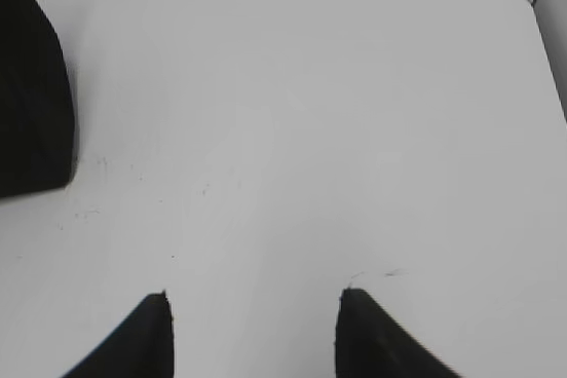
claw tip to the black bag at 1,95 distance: 331 mm
